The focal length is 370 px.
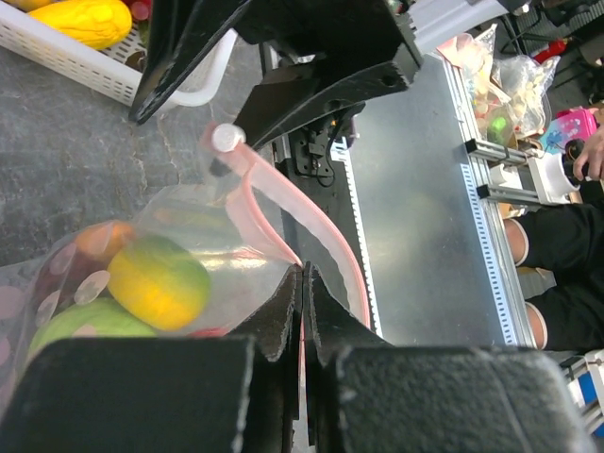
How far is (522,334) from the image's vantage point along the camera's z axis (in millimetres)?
782

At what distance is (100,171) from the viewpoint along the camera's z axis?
1.292 ft

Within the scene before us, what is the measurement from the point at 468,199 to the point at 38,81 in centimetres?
76.9

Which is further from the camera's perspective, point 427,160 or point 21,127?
point 427,160

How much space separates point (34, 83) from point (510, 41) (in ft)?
13.933

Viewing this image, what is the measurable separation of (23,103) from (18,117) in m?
0.017

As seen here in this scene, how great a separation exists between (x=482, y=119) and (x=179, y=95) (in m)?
0.976

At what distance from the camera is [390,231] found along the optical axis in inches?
24.90

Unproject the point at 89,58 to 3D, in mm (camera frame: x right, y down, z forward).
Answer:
(-187, -144, 313)

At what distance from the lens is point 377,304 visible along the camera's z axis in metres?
0.570

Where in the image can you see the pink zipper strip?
(283, 203)

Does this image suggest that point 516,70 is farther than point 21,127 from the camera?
Yes

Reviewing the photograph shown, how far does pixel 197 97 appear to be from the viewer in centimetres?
36.4

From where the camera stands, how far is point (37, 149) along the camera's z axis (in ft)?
1.197

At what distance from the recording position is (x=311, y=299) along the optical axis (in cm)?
10.8

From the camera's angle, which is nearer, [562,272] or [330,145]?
[330,145]

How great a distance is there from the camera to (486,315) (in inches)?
28.75

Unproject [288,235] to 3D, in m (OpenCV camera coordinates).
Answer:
(-0.026, 0.011, 0.512)
